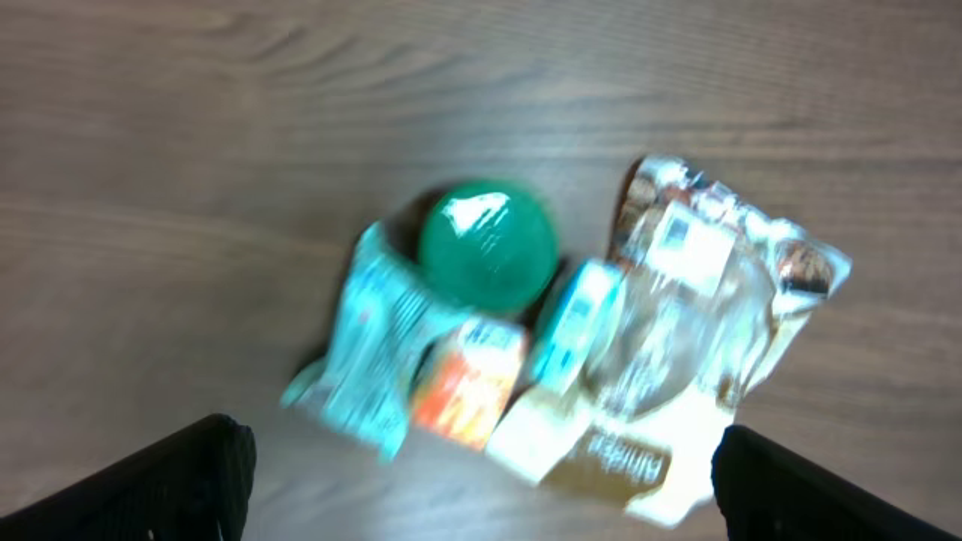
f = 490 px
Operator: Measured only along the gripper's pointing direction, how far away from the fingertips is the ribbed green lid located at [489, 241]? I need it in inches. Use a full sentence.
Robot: To be level with the ribbed green lid located at [489, 241], the gripper must still advance 5.5 inches.
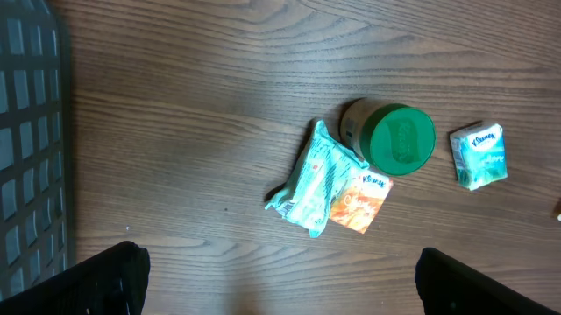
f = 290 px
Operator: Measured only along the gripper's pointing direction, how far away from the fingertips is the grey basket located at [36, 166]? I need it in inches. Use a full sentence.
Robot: To be level with the grey basket located at [36, 166], the gripper must still advance 4.9 inches.
